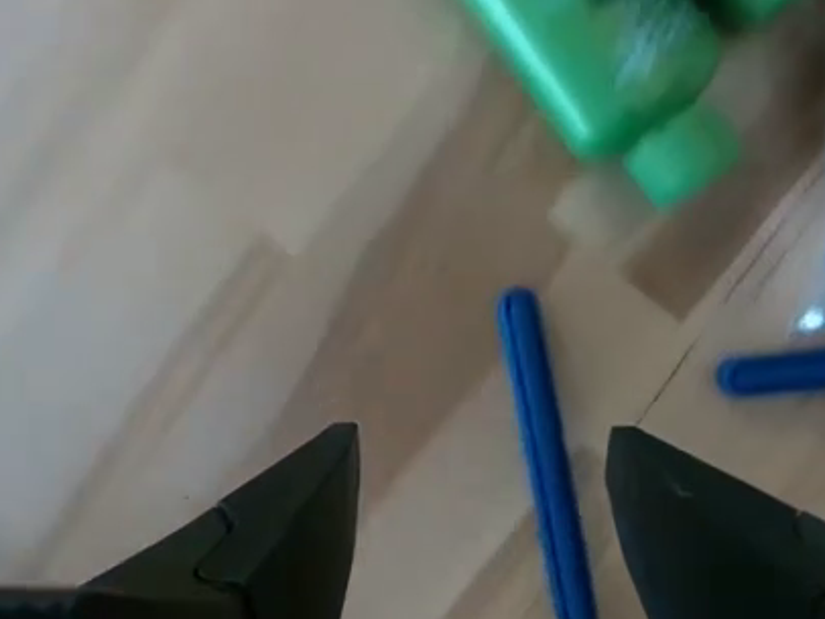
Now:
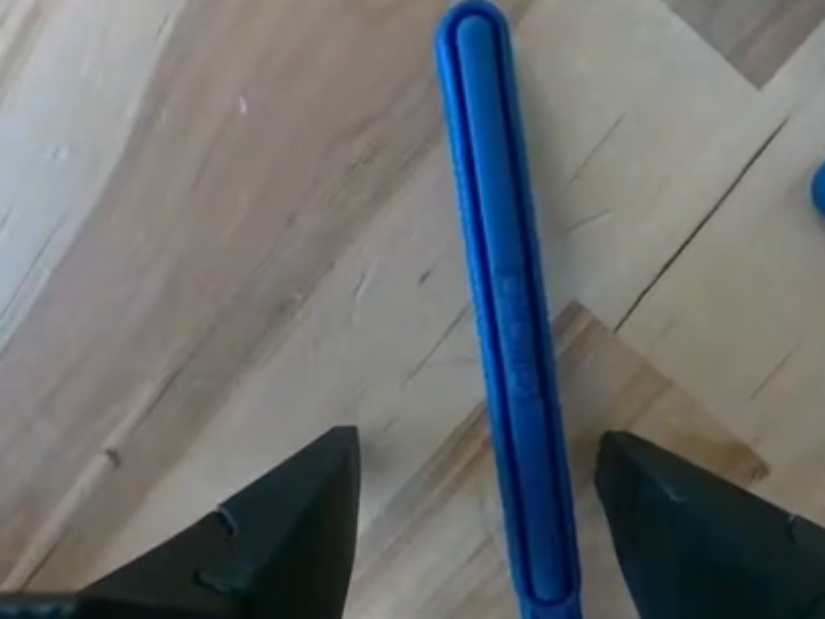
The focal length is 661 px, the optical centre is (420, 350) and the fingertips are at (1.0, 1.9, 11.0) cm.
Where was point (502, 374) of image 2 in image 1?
[541, 476]
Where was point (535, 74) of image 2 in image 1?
[554, 322]
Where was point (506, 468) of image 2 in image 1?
[546, 533]
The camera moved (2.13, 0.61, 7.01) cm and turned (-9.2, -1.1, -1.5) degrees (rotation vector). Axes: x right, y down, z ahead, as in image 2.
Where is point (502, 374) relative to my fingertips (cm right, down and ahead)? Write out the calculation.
In image 1: (541, 476)
Lens distortion: small
Without the rotation = (541, 476) rotated by (9.2, 1.1, 1.5) degrees = (550, 372)
Disparity in x = 550 - 502 = 48 px
Pixels from centre = 550 - 420 = 130 px
Depth = (focal length * move right - pixels from centre * move ahead) / disparity = (661 * 2.13 - 130 * 7.01) / 48 = (1407.93 - 911.3) / 48 = 496.63 / 48 = 10.3 cm
Right of the camera = (x - centre x) * depth / focal length = (502 - 420) * 10.3 / 661 = 1.3 cm
Down from the camera = (y - centre y) * depth / focal length = (374 - 350) * 10.3 / 661 = 0.4 cm
Offset = (right, down, depth) - fingertips = (1.3, 0.4, 10.3) - (1.0, 1.9, 11.0) = (0.3, -1.5, -0.7) cm
Between the fingers? maybe
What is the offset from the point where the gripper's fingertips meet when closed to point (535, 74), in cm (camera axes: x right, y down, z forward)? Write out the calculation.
In image 1: (554, 322)
Lens distortion: small
Without the rotation = (554, 322) rotated by (9.2, 1.1, 1.5) degrees = (572, 217)
Disparity in y = 217 - 74 = 143 px
Pixels from centre = 217 - 350 = -133 px
Depth = (focal length * move down - pixels from centre * move ahead) / disparity = (661 * 0.61 - (-133) * 7.01) / 143 = (403.21 - (-932.33)) / 143 = 1335.54 / 143 = 9.3 cm
Right of the camera = (x - centre x) * depth / focal length = (535 - 420) * 9.3 / 661 = 1.6 cm
Down from the camera = (y - centre y) * depth / focal length = (74 - 350) * 9.3 / 661 = -3.9 cm
Offset = (right, down, depth) - fingertips = (1.6, -3.9, 9.3) - (1.0, 1.9, 11.0) = (0.6, -5.8, -1.7) cm
Between the fingers? no
